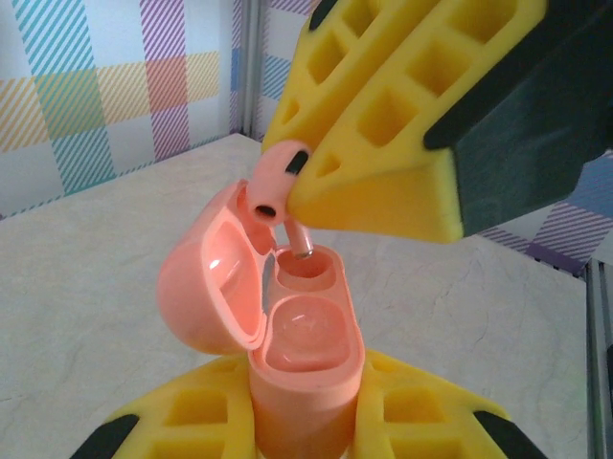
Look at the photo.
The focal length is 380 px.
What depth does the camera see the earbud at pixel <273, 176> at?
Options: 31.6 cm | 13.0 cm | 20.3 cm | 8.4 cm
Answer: 8.4 cm
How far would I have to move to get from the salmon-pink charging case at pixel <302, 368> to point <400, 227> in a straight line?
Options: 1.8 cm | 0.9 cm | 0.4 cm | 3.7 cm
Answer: 3.7 cm
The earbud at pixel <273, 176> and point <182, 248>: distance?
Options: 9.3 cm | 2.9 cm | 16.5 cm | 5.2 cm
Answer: 2.9 cm
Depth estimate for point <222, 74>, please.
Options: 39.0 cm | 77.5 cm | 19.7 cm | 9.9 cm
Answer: 77.5 cm
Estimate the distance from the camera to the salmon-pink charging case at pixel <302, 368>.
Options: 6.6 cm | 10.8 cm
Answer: 6.6 cm
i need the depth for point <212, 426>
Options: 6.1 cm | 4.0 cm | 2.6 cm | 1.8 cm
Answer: 6.1 cm
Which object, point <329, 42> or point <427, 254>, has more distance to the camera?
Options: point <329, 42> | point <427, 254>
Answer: point <427, 254>
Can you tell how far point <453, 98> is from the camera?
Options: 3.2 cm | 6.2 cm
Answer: 6.2 cm
